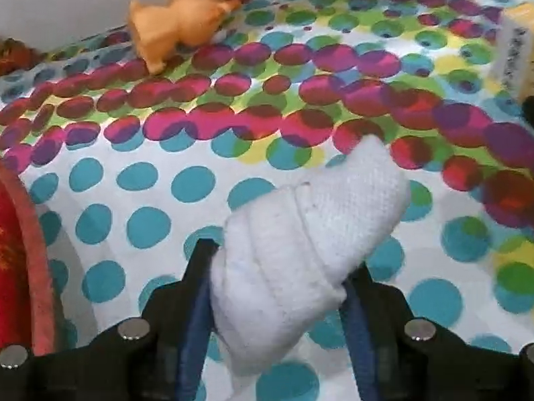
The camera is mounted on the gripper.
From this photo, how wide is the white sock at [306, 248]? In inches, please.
1.3 inches
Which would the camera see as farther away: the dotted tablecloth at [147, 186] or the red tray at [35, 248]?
the dotted tablecloth
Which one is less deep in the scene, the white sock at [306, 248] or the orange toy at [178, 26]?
the white sock
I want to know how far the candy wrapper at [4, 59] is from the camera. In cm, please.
33.7 centimetres
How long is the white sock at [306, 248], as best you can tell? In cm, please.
6.2 centimetres
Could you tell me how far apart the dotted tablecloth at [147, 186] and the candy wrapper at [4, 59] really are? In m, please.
0.251 metres
